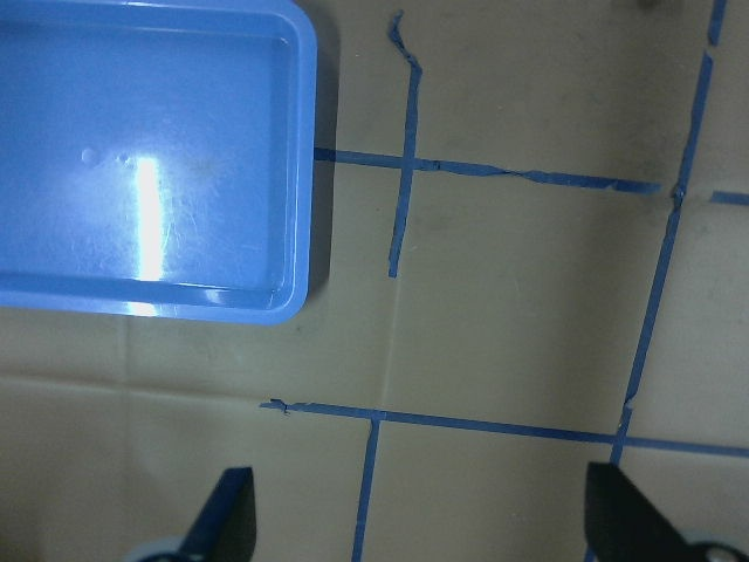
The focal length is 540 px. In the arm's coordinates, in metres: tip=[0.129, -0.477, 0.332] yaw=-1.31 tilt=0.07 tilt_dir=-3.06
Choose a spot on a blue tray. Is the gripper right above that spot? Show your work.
Blue tray: at (157, 123)
Spot straight below the gripper: (395, 278)
Offset right in the image: about -0.201 m
Offset up in the image: about 0.139 m
Image right, in the arm's axes = (cos(yaw), sin(yaw)) = (cos(-1.31), sin(-1.31)) = (0.258, -0.966)
Image up, in the arm's axes = (-sin(yaw), cos(yaw)) = (0.966, 0.258)
Move = offset right * image right + offset up * image up = -0.201 * (0.258, -0.966) + 0.139 * (0.966, 0.258) = (0.082, 0.230) m
New position = tip + move = (0.129, -0.477) + (0.082, 0.230) = (0.211, -0.247) m
Length of the move = sqrt(0.082^2 + 0.230^2) = 0.244 m
Lined up (within 0.02 m)? 0.244 >= 0.02, so no
